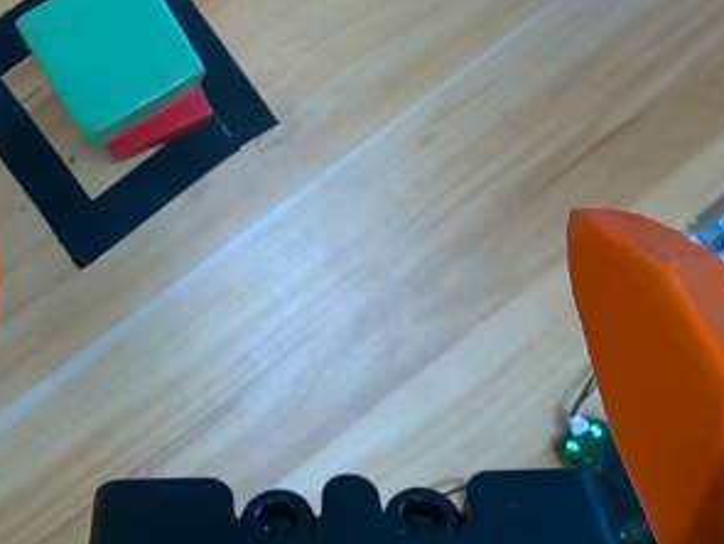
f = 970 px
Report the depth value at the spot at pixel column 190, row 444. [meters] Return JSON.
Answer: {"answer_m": 0.395}
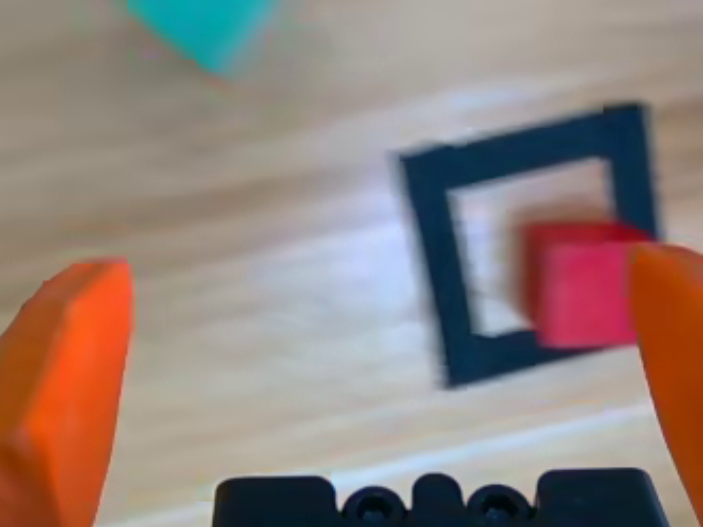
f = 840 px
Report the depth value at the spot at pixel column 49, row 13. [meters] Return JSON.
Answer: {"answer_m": 0.311}
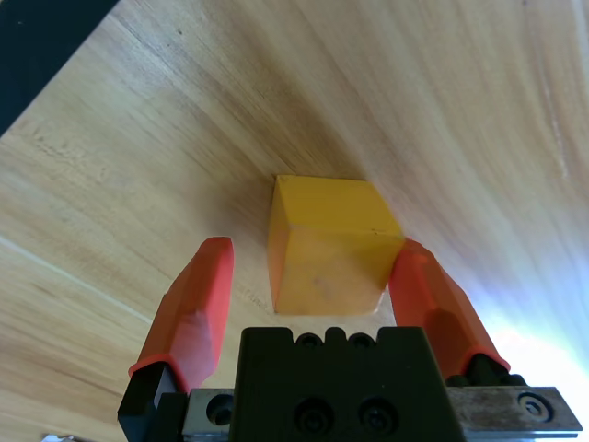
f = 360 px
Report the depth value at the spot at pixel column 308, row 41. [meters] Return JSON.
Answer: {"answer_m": 0.118}
